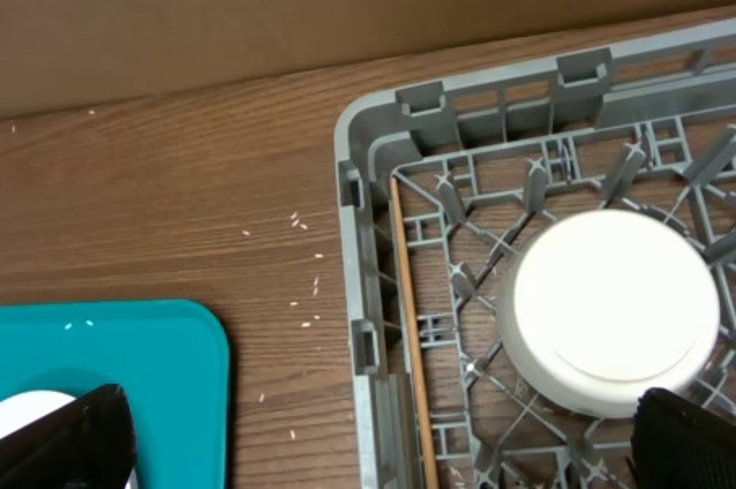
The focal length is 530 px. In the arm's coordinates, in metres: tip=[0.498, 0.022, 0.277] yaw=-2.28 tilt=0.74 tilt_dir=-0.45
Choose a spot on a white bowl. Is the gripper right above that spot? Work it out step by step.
White bowl: at (607, 306)
Going straight down, the gripper lands at: (474, 385)
Error right in the picture ≈ 0.073 m
Error up in the picture ≈ 0.041 m
Picture right, in the arm's axes = (cos(yaw), sin(yaw)) = (cos(-2.28), sin(-2.28)) = (-0.651, -0.759)
Picture up, in the arm's axes = (-sin(yaw), cos(yaw)) = (0.759, -0.651)
Move = error right * picture right + error up * picture up = 0.073 * (-0.651, -0.759) + 0.041 * (0.759, -0.651) = (-0.016, -0.082) m
Target = tip + move = (0.498, 0.022) + (-0.016, -0.082) = (0.482, -0.060) m
Length of the move = sqrt((-0.016)^2 + (-0.082)^2) = 0.084 m
Lined up (within 0.02 m)? 0.084 >= 0.02, so no
